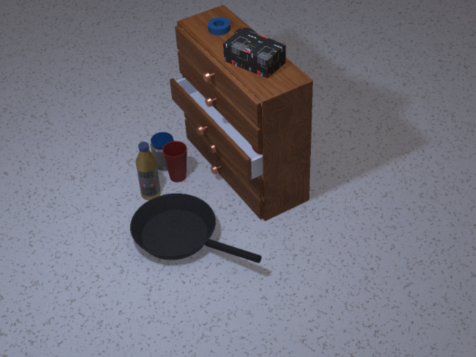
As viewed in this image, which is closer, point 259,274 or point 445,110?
point 259,274

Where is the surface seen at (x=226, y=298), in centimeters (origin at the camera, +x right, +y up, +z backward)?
(-3.0, -31.4, -211.7)

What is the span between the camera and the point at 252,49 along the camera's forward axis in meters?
2.085

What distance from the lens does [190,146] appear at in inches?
100.85

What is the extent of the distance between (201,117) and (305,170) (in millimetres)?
331

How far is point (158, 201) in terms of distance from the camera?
2.341 metres

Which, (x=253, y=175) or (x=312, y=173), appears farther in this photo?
(x=312, y=173)

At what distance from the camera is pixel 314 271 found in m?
2.171

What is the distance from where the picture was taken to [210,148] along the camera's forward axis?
7.709 ft

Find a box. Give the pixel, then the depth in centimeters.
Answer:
[254, 53], 207.2 centimeters

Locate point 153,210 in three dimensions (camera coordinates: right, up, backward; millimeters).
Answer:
(-243, -91, -2337)

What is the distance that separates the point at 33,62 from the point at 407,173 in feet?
4.605

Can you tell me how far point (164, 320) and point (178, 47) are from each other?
0.785 metres

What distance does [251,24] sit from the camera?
3059 millimetres

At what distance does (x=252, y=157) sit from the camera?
7.375 ft

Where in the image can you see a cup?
(175, 160)

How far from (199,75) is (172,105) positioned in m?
0.453

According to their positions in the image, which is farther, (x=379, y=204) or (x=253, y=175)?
(x=379, y=204)

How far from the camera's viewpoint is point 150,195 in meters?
2.378
